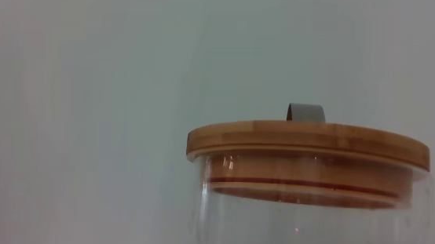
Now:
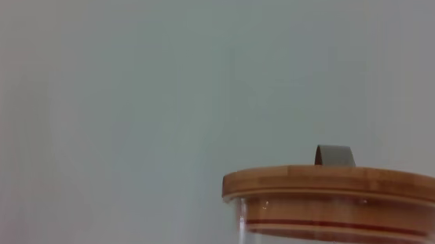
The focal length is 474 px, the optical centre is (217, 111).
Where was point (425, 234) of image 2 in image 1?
[396, 195]
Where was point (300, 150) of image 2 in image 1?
[274, 112]
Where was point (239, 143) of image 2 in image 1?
[212, 104]
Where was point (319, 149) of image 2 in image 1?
[290, 107]
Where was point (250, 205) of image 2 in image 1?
[214, 164]
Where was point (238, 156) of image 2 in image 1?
[210, 117]
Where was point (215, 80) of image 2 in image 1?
[189, 38]
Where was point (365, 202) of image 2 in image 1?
[333, 160]
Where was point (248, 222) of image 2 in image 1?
[212, 181]
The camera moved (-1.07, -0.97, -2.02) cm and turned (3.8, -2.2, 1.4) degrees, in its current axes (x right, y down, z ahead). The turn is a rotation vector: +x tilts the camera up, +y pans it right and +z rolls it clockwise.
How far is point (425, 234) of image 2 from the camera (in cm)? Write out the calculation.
Same point in image 1: (396, 195)
Lens distortion: small
With the camera's turn undone = (396, 195) rotated by (-3.8, 2.2, -1.4) degrees = (422, 225)
Shift in y = 225 - 234 = -9 px, too small to triangulate
Estimated depth ≈ 27.4 cm
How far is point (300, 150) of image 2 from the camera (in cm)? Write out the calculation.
Same point in image 1: (274, 112)
Lens distortion: small
With the camera's turn undone = (274, 112) rotated by (-3.8, 2.2, -1.4) degrees = (293, 142)
Shift in y = 142 - 150 = -8 px, too small to triangulate
Estimated depth ≈ 50.3 cm
